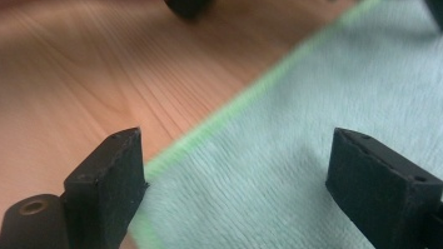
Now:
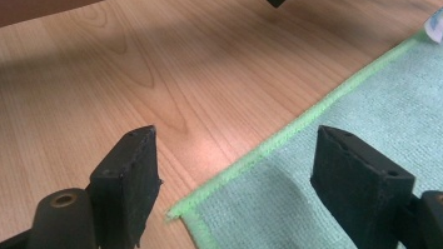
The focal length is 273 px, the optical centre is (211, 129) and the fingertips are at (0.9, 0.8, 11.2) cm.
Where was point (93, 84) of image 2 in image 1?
[29, 74]
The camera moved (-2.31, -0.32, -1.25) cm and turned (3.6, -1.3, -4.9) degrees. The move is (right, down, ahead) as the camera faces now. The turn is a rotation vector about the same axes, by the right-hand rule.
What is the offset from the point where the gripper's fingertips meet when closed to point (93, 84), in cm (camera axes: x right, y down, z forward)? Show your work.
Same point in image 1: (29, 74)
Lens distortion: small
Corrected for the turn = (29, 74) rotated by (-3.6, 1.3, 4.9) degrees = (44, 78)
Disparity in x = 44 - 93 = -49 px
Pixels from centre = 44 - 211 = -167 px
Depth = (focal length · move right - pixels from centre · move ahead) / disparity = (273 · (-2.31) - (-167) · (-1.25)) / (-49) = (-630.63 - 208.75) / (-49) = -839.38 / (-49) = 17.1 cm
Right of the camera = (x - centre x) · depth / focal length = (93 - 211) · 17.1 / 273 = -7.4 cm
Down from the camera = (y - centre y) · depth / focal length = (84 - 129) · 17.1 / 273 = -2.8 cm
Offset = (right, down, depth) - fingertips = (-7.4, -2.8, 17.1) - (0.9, 0.8, 11.2) = (-8.3, -3.6, 5.9) cm
Between the fingers? no
